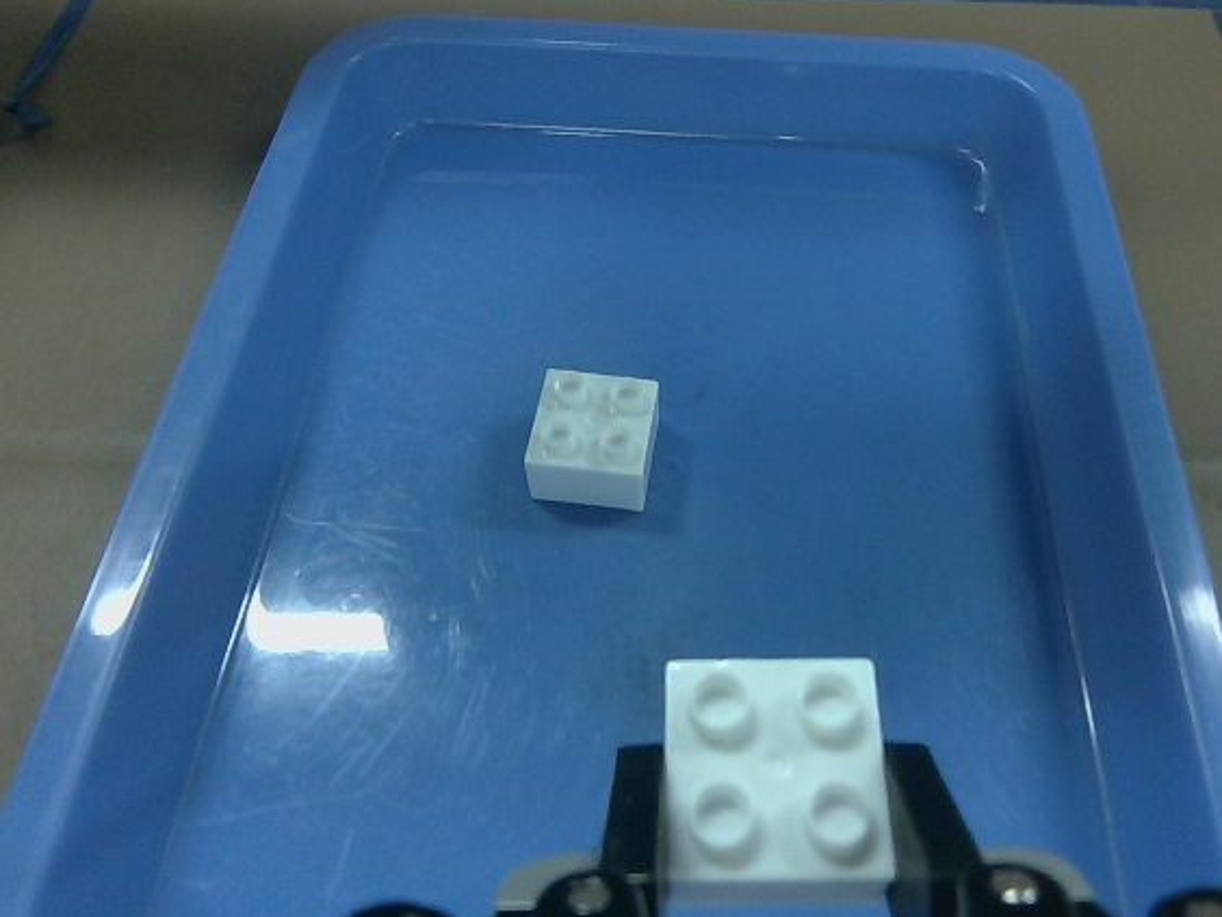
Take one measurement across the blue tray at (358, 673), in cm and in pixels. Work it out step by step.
Physical size: about 26.5 cm
Opposite edges: (129, 501), (1174, 448)
Size in the image = sqrt((1174 - 129)^2 + (501 - 448)^2) = 1046 px
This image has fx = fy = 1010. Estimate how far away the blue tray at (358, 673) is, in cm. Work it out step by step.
Distance = focal length * physical size / size in the image = 1010 * 26.5 / 1046 = 25.6 cm
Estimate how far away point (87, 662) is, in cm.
22.3
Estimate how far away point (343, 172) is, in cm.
34.0
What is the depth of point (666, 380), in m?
0.31
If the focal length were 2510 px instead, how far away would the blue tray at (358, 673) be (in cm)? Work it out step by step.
Distance = focal length * physical size / size in the image = 2510 * 26.5 / 1046 = 63.6 cm
